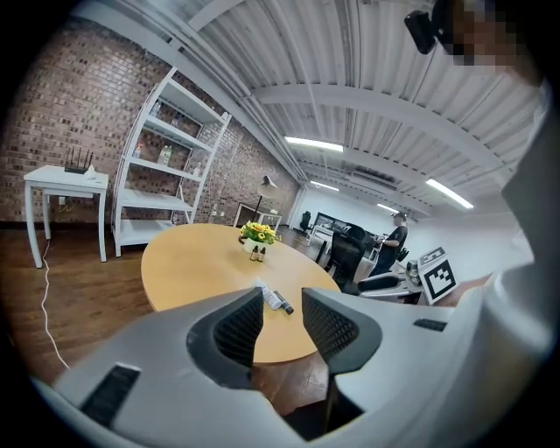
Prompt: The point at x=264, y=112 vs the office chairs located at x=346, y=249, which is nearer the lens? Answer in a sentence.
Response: Comparing how far the point at x=264, y=112 and the office chairs located at x=346, y=249 are from the camera, the nearer is the office chairs located at x=346, y=249.

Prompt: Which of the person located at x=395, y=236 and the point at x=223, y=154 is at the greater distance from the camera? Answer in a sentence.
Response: Ranking the person located at x=395, y=236 and the point at x=223, y=154 by depth, the farther comes out as the point at x=223, y=154.

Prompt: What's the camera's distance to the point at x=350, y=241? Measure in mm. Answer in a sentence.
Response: The camera sees the point at x=350, y=241 at a depth of 1246 mm.

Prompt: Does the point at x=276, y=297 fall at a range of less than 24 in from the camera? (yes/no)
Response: yes

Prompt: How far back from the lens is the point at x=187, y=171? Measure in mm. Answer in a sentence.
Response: From the viewpoint of this photo, the point at x=187, y=171 is 1857 mm away.

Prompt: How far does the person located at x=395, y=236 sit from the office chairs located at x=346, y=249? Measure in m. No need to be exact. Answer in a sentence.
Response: The 3D distance between the office chairs located at x=346, y=249 and the person located at x=395, y=236 comes to 1.48 m.

